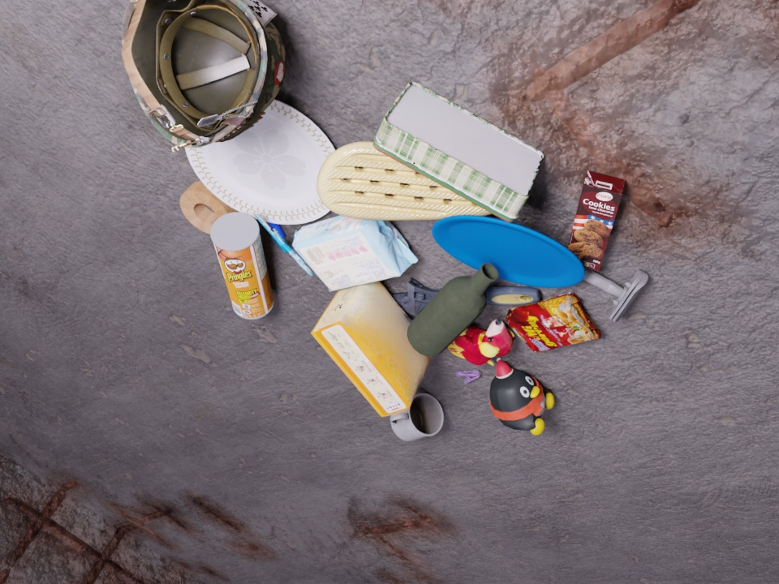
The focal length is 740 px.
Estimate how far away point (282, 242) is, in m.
1.205
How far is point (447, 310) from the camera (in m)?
1.123
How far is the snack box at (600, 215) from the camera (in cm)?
101.1
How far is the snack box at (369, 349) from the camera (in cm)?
122.3
